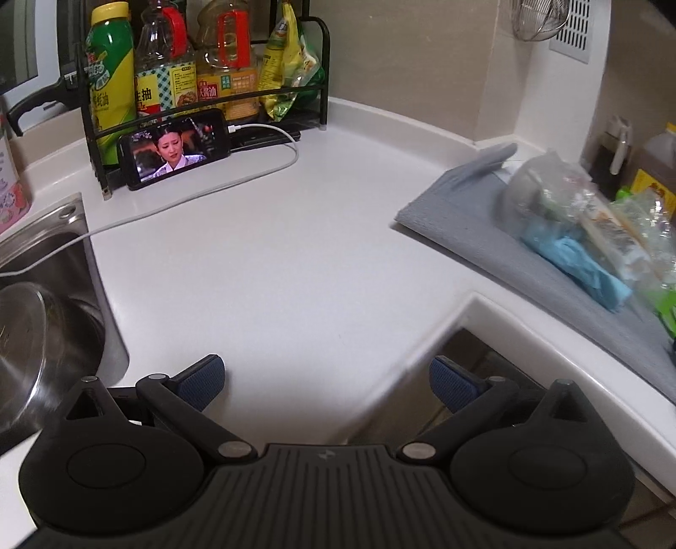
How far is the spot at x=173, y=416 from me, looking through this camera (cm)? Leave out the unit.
7
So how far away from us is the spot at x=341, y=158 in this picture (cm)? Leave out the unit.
44
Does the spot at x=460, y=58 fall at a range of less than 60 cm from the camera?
yes
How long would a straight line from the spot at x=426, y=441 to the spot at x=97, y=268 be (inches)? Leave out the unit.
12
